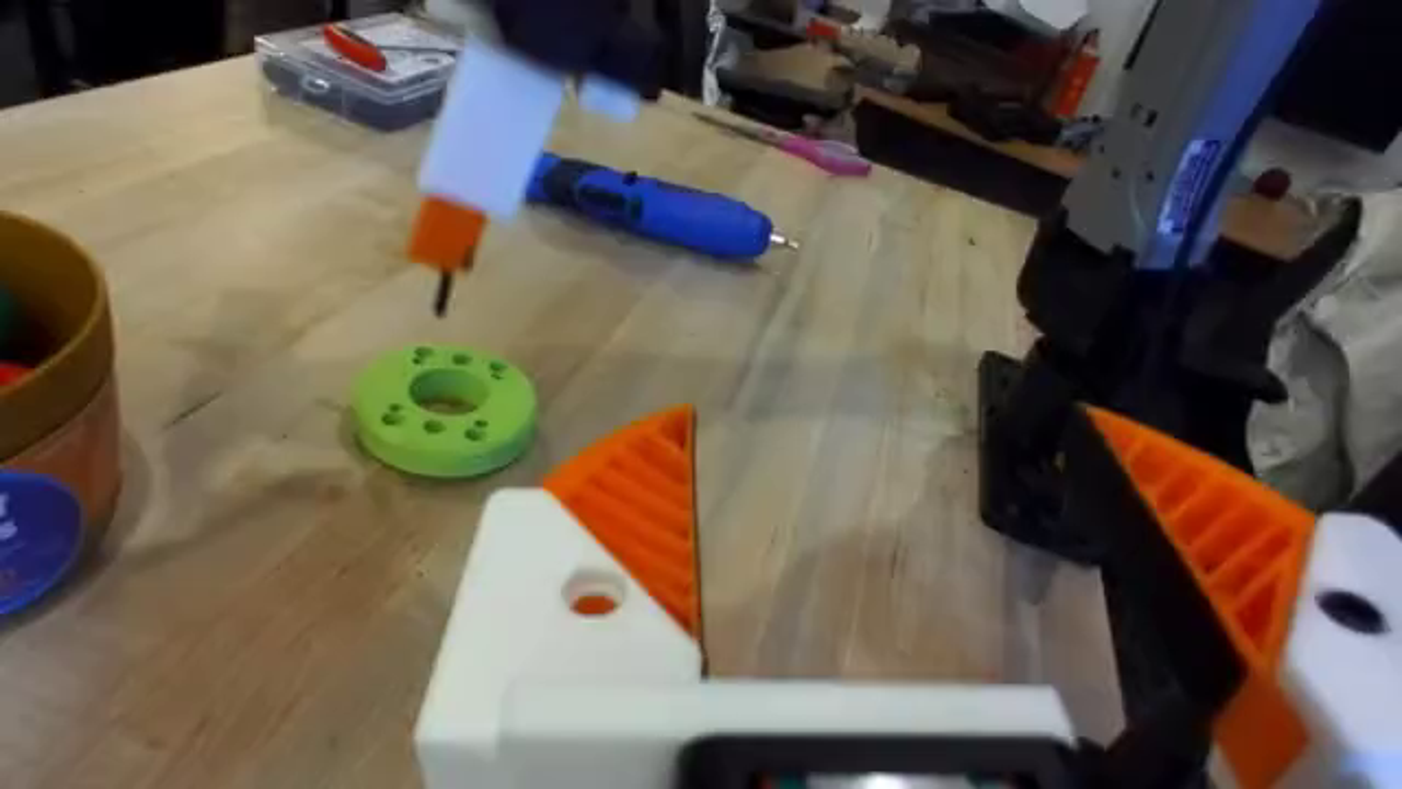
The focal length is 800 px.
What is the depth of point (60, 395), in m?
0.245
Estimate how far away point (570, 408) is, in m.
0.441
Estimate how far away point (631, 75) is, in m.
0.248
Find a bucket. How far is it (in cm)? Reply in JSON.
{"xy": [60, 426], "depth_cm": 24.9}
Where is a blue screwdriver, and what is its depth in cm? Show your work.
Location: (673, 215)
Edge pixels: (656, 240), (671, 185)
Span in pixels = √((671 - 656)² + (240 - 185)²) = 57 px
Physical span ≈ 4.3 cm
Depth = focal length × physical span / span in pixels = 800 × 4.3 / 57 = 60.4 cm
